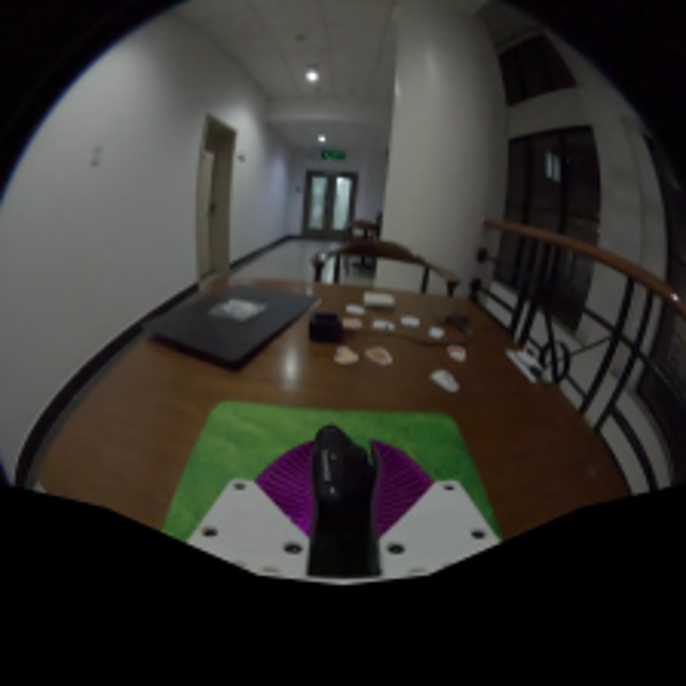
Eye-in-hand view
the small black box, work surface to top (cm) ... 3.2
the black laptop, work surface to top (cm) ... 1.8
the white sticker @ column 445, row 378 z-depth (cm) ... 34.8
